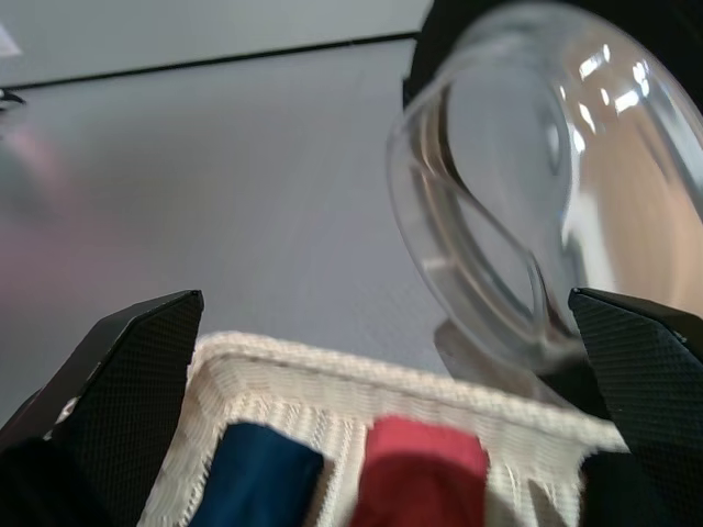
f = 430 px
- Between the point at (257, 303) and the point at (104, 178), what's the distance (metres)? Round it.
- 0.87 m
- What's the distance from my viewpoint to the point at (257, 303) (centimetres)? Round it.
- 90 cm
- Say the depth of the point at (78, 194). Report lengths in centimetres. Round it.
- 137 cm
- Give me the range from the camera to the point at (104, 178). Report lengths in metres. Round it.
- 1.41 m
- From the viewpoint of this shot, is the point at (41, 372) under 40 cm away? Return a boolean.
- false
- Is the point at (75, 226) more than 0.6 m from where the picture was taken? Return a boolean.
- true
